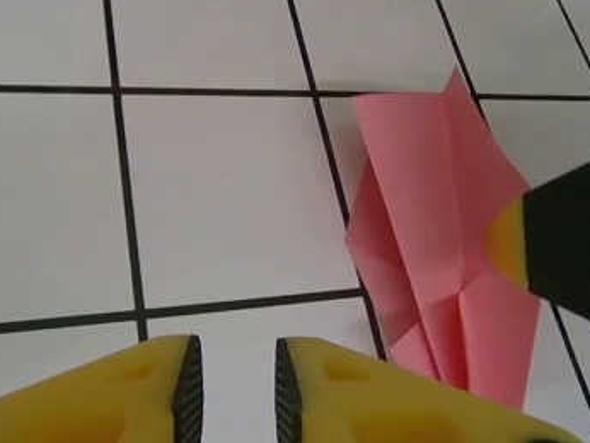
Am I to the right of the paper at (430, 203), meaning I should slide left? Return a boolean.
false
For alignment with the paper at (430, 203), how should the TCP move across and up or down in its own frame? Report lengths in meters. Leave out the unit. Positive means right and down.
(0.087, 0.094)
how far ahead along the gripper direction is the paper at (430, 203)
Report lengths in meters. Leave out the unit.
0.185
